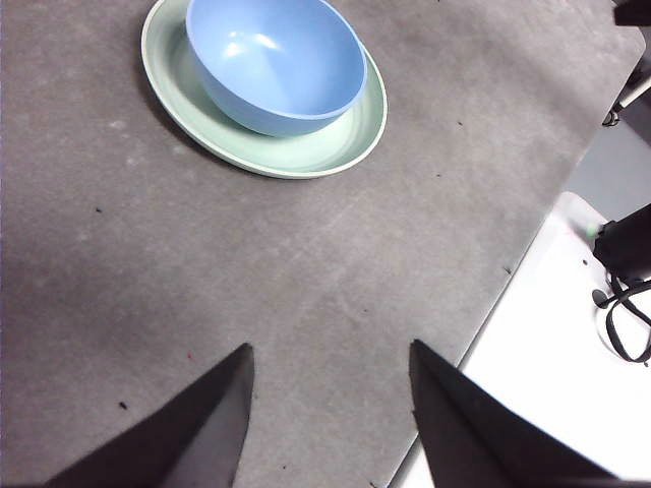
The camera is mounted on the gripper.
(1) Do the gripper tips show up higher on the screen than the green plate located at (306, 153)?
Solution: no
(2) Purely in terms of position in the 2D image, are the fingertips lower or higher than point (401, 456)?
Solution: higher
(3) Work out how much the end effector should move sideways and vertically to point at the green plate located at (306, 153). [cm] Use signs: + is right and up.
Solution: -2.3, +0.9
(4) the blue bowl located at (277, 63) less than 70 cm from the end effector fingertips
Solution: yes
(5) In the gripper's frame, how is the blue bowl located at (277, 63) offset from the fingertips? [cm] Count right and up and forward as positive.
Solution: -4.9, +7.8, +32.6
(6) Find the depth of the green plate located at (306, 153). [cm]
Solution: 37.8
